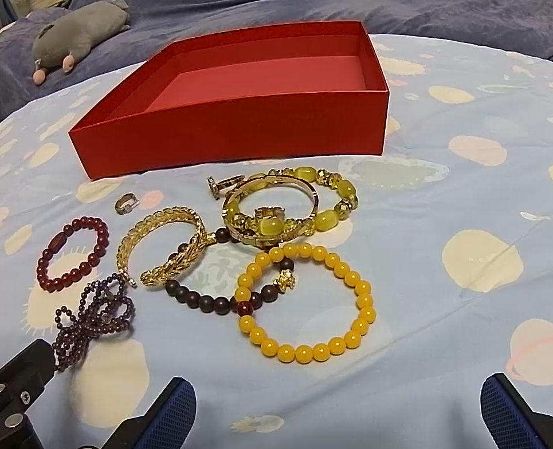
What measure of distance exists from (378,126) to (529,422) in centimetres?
19.9

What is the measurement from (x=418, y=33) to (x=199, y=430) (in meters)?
1.016

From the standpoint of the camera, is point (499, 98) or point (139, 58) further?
point (139, 58)

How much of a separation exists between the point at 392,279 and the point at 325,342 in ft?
0.155

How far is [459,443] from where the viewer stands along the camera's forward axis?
0.339ft

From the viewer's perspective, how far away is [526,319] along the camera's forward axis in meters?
0.135

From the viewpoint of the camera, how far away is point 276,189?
22.9 centimetres

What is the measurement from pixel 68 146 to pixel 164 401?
36.4 centimetres

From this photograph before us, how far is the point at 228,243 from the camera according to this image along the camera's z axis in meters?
0.201

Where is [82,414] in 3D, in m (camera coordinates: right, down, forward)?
(-0.100, 0.085, 0.137)

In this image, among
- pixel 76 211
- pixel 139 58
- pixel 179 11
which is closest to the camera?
pixel 76 211

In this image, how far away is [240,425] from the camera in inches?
4.93

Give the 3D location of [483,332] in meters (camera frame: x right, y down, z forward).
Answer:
(0.093, 0.047, 0.135)

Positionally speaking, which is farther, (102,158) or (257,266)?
(102,158)

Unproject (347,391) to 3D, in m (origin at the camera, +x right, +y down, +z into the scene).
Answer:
(0.027, 0.066, 0.129)

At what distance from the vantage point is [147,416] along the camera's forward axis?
0.086 m

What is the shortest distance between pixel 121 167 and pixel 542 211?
1.019ft

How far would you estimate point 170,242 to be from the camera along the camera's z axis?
0.686ft

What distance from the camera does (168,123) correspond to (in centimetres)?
23.8

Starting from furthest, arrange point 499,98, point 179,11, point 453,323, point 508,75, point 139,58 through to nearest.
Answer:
1. point 179,11
2. point 139,58
3. point 508,75
4. point 499,98
5. point 453,323

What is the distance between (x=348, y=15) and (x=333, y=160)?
82.6cm

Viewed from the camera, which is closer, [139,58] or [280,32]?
[280,32]

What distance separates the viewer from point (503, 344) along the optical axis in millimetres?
129
